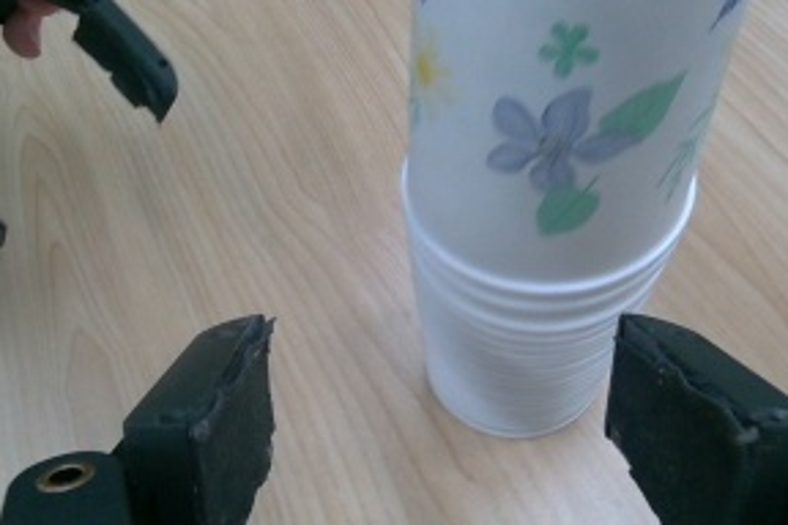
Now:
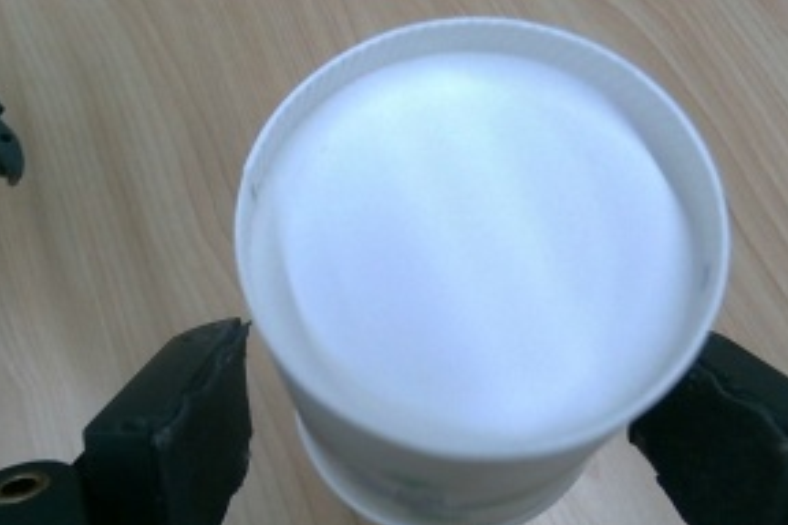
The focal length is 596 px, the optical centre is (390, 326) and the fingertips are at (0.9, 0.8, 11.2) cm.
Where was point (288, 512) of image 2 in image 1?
[376, 438]
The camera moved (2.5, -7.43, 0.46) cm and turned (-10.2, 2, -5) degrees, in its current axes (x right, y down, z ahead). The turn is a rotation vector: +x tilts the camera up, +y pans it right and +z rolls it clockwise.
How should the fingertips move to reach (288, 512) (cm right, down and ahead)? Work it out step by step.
In image 1: (376, 438)
Lens distortion: small
Without the rotation = (376, 438) rotated by (10.2, -2, 5) degrees = (351, 328)
Shift in y = 328 - 512 = -184 px
Pixels from centre = 328 - 326 = 2 px
Depth = (focal length * move down - pixels from centre * move ahead) / shift = (596 * (-7.43) - 2 * 0.46) / (-184) = (-4428.28 - 0.92) / (-184) = -4429.2 / (-184) = 24.1 cm
Right of the camera = (x - centre x) * depth / focal length = (288 - 390) * 24.1 / 596 = -4.1 cm
Down from the camera = (y - centre y) * depth / focal length = (512 - 326) * 24.1 / 596 = 7.5 cm
From the fingertips = (right, down, depth) - fingertips = (-4.1, 7.5, 24.1) - (0.9, 0.8, 11.2) = (-5.0, 6.7, 12.9) cm
Between the fingers? no
